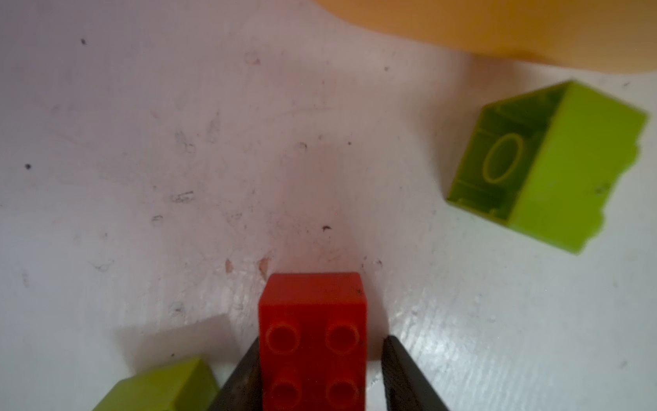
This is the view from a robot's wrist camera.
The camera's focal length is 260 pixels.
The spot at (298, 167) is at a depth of 87 millimetres.
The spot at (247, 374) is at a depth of 76 millimetres.
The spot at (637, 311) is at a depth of 98 millimetres.
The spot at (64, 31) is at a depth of 79 millimetres.
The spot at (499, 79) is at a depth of 83 millimetres.
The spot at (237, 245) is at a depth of 91 millimetres.
